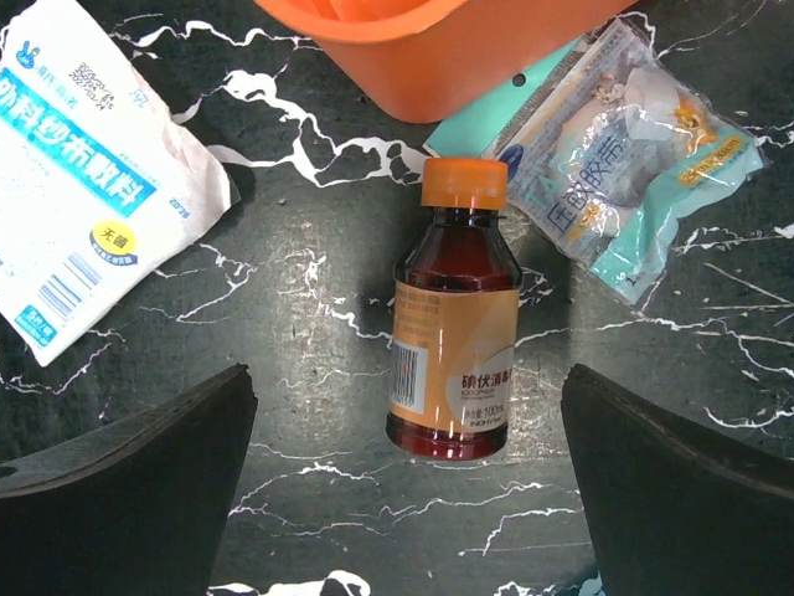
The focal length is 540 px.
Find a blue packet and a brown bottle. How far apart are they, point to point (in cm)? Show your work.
Blue packet: pixel (614, 143), depth ~ 18.6 cm
Brown bottle: pixel (457, 272), depth ~ 16.9 cm
Difference in the image plane ~ 7.2 cm
Depth difference = 18.6 - 16.9 = 1.7 cm
Straight-line distance = sqrt(difference in the image plane**2 + depth difference**2) = sqrt(7.2**2 + 1.7**2) = 7.4 cm
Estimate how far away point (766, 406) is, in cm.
21.2
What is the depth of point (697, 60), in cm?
19.1
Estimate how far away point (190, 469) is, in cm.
10.6
